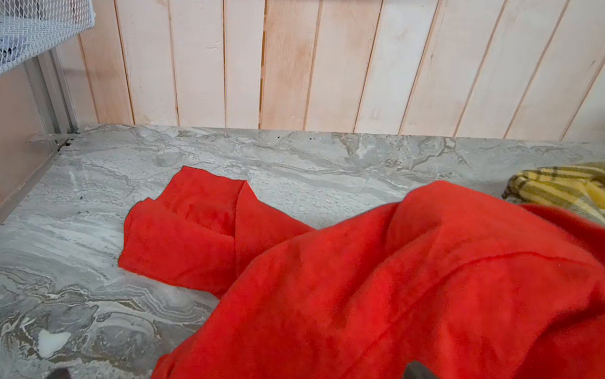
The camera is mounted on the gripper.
- Is the spot at pixel column 20, row 245 or the spot at pixel column 331, row 317 the nearer one? Answer in a sentence.
- The spot at pixel column 331, row 317 is nearer.
- 30 cm — is the spot at pixel column 194, row 369 closer than that to the camera? (yes/no)
- Yes
- Compute the depth of the spot at pixel column 374, row 90 in camera coordinates. Tell me briefly.
- Around 47.4 cm.
- The spot at pixel column 201, row 216 vs the spot at pixel column 195, row 264: how much deeper into the scene is the first? Tell me briefly.
- 4.6 cm, approximately.
- How far away from the viewer does the spot at pixel column 460, row 305 sit? Answer in a sentence.
- It's roughly 12.4 cm from the lens.
